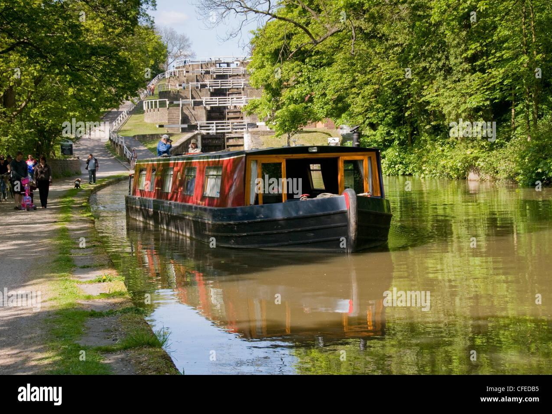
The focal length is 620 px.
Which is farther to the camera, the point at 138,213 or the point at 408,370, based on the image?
the point at 138,213

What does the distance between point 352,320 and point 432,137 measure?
2670cm

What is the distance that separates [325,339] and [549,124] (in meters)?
19.2

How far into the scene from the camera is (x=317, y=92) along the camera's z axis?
35.5 metres

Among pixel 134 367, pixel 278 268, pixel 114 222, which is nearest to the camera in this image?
pixel 134 367

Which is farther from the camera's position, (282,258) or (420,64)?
(420,64)

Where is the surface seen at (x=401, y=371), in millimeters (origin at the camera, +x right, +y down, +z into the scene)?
(1060, 1382, 5246)

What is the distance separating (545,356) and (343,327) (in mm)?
2095

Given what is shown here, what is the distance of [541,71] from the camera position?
2346cm

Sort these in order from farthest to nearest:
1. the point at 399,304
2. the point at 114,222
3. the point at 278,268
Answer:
1. the point at 114,222
2. the point at 278,268
3. the point at 399,304

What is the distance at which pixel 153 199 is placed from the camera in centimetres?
1747

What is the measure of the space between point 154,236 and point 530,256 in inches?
355

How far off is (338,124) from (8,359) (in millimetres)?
32298

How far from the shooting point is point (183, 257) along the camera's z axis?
39.9 feet

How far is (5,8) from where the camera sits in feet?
53.9

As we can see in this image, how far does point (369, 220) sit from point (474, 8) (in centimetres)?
1723

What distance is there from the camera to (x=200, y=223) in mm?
13827

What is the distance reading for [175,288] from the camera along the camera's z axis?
9.22m

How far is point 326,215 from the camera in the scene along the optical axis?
1123cm

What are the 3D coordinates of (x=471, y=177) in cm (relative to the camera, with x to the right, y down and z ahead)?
(851, -131, 2714)

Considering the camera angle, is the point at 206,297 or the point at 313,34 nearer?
the point at 206,297

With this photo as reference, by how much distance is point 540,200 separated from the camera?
697 inches

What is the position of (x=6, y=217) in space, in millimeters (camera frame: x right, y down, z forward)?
(-6760, 261, 15659)
